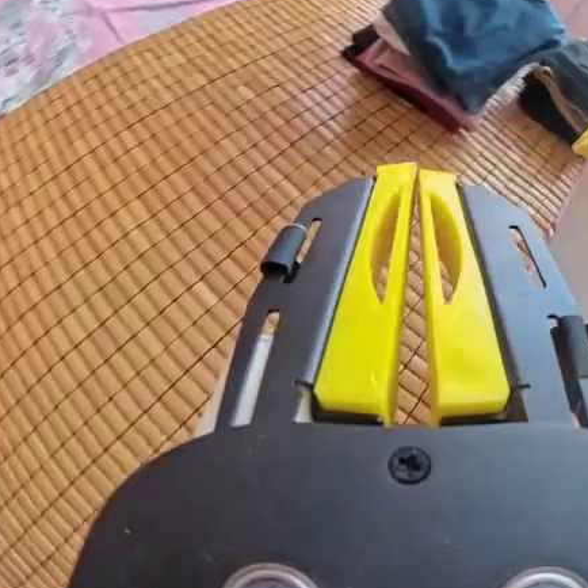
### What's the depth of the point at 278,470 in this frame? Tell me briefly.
The point at 278,470 sits about 59 mm away.

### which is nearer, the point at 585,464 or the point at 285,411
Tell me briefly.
the point at 585,464

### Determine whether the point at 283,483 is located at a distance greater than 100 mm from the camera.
no

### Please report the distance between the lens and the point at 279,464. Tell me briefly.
The camera is 60 mm from the point at 279,464.

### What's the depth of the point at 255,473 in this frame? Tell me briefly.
Estimated at 60 mm.

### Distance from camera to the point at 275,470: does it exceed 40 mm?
yes

